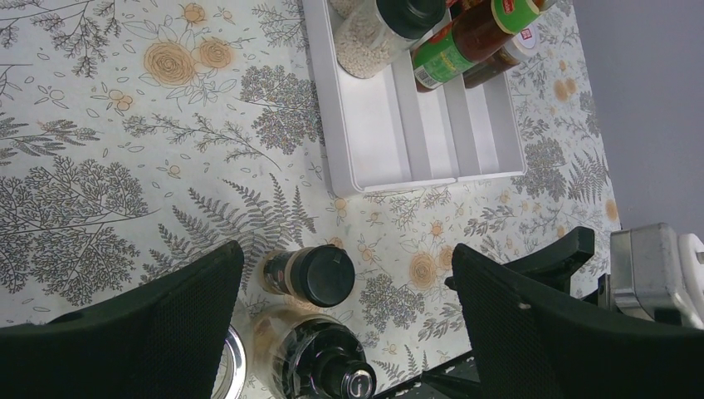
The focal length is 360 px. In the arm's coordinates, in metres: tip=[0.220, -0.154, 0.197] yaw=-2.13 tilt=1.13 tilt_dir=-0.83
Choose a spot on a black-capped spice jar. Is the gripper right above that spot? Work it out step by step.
Black-capped spice jar: pixel (309, 273)
Going straight down, the gripper lands at: (242, 260)
Offset right in the image: about 0.019 m
Offset up in the image: about -0.011 m
Image right, in the arm's axes = (cos(yaw), sin(yaw)) = (cos(-2.13), sin(-2.13)) = (-0.531, -0.848)
Image up, in the arm's axes = (-sin(yaw), cos(yaw)) = (0.848, -0.531)
Move = offset right * image right + offset up * image up = 0.019 * (-0.531, -0.848) + (-0.011) * (0.848, -0.531) = (-0.019, -0.010) m
New position = tip + move = (0.220, -0.154) + (-0.019, -0.010) = (0.201, -0.164) m
Distance to move = sqrt((-0.019)^2 + (-0.010)^2) = 0.021 m
Lined up (within 0.02 m)? 0.021 >= 0.02, so no
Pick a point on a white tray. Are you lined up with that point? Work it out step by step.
White tray: pixel (409, 139)
Going straight down, the gripper lands at: (242, 260)
Offset right in the image: about 0.178 m
Offset up in the image: about 0.141 m
Image right, in the arm's axes = (cos(yaw), sin(yaw)) = (cos(-2.13), sin(-2.13)) = (-0.531, -0.848)
Image up, in the arm's axes = (-sin(yaw), cos(yaw)) = (0.848, -0.531)
Move = offset right * image right + offset up * image up = 0.178 * (-0.531, -0.848) + 0.141 * (0.848, -0.531) = (0.025, -0.226) m
New position = tip + move = (0.220, -0.154) + (0.025, -0.226) = (0.245, -0.380) m
Distance to move = sqrt(0.025^2 + (-0.226)^2) = 0.227 m
Lined up (within 0.02 m)? 0.227 >= 0.02, so no
